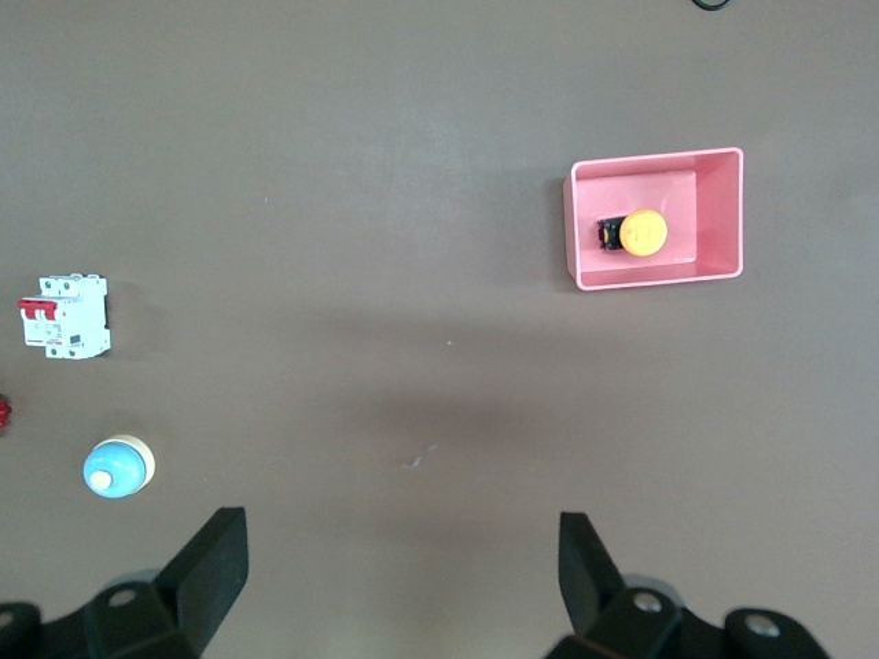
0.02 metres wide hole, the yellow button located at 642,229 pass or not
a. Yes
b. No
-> b. No
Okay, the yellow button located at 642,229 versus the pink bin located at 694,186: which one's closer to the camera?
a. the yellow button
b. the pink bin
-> a. the yellow button
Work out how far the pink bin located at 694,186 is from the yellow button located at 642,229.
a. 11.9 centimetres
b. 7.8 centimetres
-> a. 11.9 centimetres
